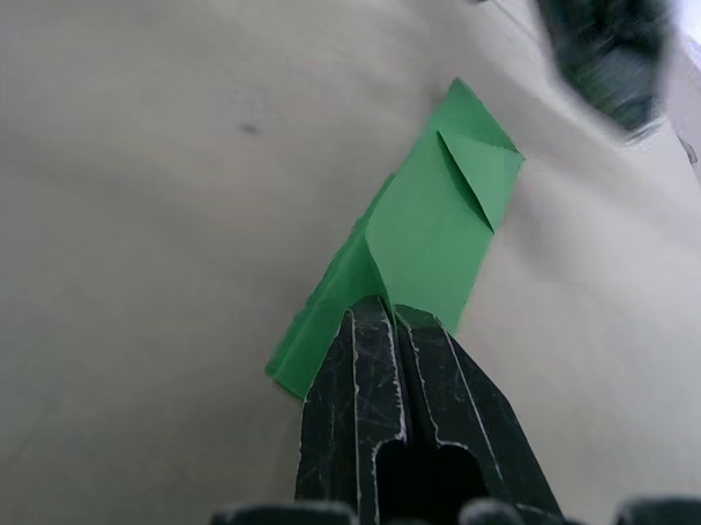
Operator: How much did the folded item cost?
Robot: The photo can't tell.
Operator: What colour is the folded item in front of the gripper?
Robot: Green.
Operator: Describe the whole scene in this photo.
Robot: A folded piece of green paper lies on a plain, pale surface, with the tips of a scuffed black gripper at its near end. A blurry dark object is partly visible in the upper right corner.
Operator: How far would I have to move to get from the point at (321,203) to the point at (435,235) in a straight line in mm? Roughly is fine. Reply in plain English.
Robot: Looks like 37 millimetres.
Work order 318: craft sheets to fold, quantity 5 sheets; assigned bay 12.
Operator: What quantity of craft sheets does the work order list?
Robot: The work order lists 5 sheets.
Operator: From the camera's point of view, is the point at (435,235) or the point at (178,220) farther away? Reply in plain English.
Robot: The point at (435,235) is farther.
